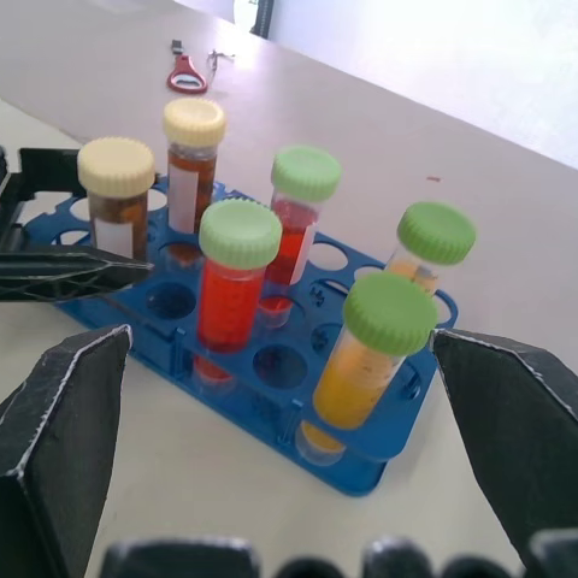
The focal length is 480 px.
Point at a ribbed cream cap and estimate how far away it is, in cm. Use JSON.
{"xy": [116, 167], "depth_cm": 21.1}
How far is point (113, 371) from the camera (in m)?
0.09
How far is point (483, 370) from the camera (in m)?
0.08
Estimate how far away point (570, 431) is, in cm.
6.3
